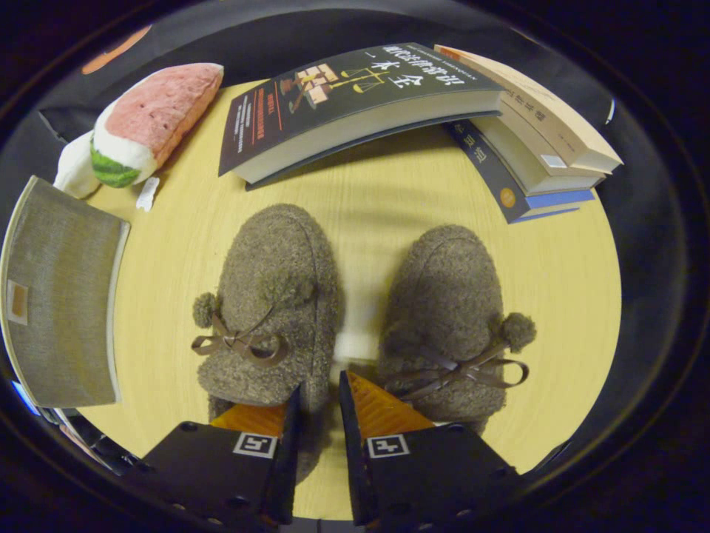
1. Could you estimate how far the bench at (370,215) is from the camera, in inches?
Approximately 8 in.
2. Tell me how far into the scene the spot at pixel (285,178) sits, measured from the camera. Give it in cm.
Approximately 21 cm.
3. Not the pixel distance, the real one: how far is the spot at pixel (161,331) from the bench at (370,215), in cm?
Approximately 23 cm.
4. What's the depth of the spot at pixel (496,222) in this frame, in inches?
Approximately 8 in.
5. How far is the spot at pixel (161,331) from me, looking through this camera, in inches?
Approximately 6 in.
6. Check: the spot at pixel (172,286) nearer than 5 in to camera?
No.
